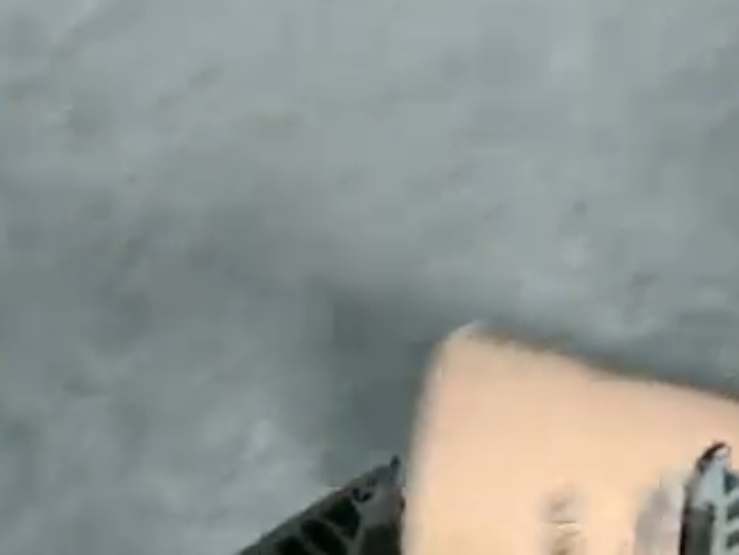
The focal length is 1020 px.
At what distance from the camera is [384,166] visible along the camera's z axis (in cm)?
29.3

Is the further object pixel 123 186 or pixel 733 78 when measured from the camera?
pixel 123 186

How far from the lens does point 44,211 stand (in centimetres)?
32.5

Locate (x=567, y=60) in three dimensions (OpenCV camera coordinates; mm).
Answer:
(55, -60, 284)

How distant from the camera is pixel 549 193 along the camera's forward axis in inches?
10.90

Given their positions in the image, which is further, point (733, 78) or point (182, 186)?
point (182, 186)

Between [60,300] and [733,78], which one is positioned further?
[60,300]

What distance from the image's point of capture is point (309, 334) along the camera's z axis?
288 millimetres

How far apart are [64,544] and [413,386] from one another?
0.11 metres

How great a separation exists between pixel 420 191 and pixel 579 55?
5.7cm

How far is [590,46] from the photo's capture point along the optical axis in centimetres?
28.3

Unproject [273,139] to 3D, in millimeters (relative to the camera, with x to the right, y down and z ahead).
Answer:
(-28, -40, 306)

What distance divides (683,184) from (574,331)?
48 millimetres

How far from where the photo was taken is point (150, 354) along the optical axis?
302 millimetres

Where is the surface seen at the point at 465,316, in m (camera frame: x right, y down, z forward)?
(0.026, 0.010, 0.275)

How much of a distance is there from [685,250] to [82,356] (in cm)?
17.6

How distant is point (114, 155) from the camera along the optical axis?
12.66 inches

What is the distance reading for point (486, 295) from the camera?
0.903 ft

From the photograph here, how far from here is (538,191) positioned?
0.912 ft

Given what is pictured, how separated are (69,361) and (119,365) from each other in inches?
0.66
